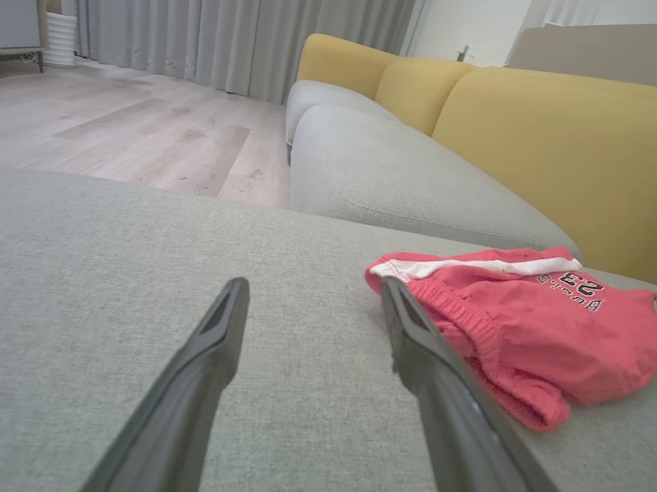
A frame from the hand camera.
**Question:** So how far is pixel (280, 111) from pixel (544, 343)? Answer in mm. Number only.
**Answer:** 3134

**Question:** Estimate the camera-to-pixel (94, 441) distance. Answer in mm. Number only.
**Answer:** 125

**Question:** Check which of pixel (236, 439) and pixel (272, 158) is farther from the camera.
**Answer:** pixel (272, 158)

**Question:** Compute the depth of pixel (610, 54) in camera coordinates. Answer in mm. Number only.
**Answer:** 1136

